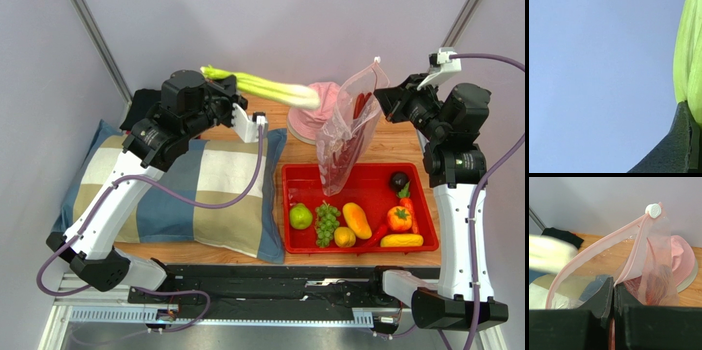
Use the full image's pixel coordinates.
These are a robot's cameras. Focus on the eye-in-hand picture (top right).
**which is deeper the spot at (701, 45) or the spot at (568, 146)**
The spot at (568, 146).

**Say the depth of the spot at (613, 149).**
599 mm.

**camera to the spot at (669, 172) longer than camera to the spot at (623, 152)? Return a boolean.**
False

**Estimate the distance between the camera and the spot at (580, 30).**
545 mm.

